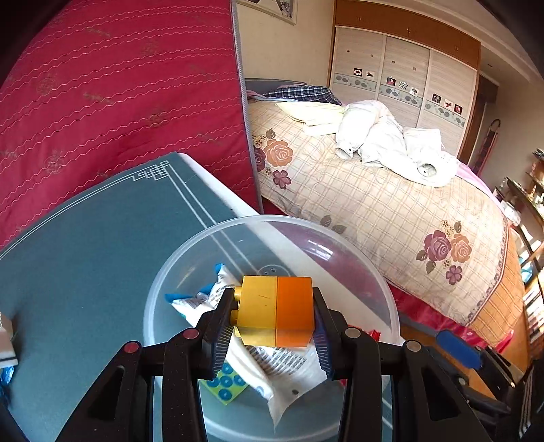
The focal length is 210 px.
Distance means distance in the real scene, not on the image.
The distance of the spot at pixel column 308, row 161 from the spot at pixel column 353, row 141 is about 8.4 inches.
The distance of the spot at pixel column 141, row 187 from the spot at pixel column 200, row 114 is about 13.8 inches.
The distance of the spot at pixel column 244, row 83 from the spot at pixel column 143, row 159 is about 16.7 inches.
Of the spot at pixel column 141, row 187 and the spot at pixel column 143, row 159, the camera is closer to the spot at pixel column 141, row 187.
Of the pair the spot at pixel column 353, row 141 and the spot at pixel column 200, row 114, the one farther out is the spot at pixel column 353, row 141.
